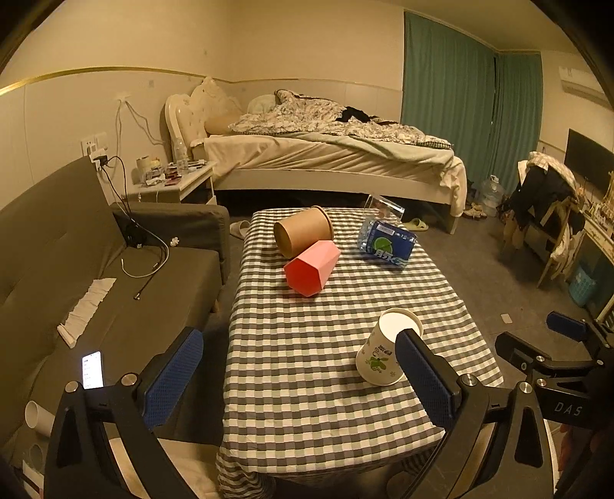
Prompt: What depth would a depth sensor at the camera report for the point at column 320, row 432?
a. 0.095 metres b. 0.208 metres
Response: b

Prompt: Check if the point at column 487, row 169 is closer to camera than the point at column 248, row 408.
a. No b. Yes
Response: a

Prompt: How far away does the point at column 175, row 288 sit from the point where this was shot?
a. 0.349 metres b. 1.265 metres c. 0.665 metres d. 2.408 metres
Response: c

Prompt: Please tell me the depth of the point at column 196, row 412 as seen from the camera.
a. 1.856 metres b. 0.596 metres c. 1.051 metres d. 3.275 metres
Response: b

